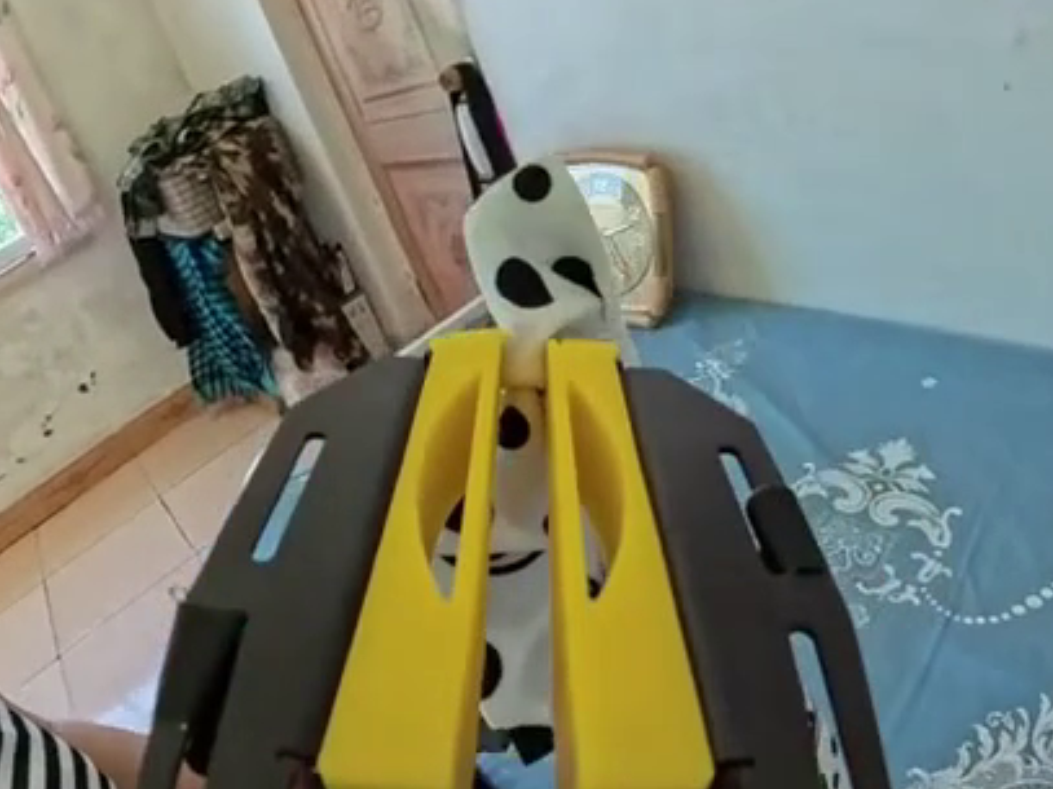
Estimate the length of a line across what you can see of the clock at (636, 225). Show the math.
True size ≈ 38.9 cm
Edge pixels: (610, 152), (667, 310)
Size in the image = √((667 - 610)² + (310 - 152)²) = 168 px
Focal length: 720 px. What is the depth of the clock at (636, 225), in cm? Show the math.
Distance from the camera = focal length × true size / size in the image = 720 × 38.9 / 168 = 166.7 cm
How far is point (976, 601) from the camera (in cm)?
80.1
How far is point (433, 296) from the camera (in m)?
2.96
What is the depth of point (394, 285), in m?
2.98
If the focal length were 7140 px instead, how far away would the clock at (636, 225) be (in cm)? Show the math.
Distance from the camera = focal length × true size / size in the image = 7140 × 38.9 / 168 = 1653.2 cm
